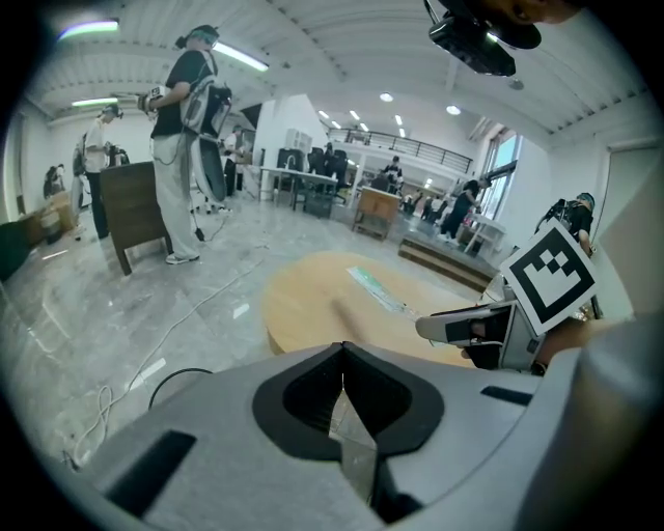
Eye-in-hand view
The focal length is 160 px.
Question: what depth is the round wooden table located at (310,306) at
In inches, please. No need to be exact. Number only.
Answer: 13

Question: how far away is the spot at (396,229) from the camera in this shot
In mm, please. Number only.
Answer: 2690

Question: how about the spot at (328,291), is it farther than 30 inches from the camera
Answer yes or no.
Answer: No.

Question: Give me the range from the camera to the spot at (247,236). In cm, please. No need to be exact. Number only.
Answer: 155

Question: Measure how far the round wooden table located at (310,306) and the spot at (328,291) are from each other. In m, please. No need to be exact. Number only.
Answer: 0.07

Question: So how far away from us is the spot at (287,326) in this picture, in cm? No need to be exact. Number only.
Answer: 28

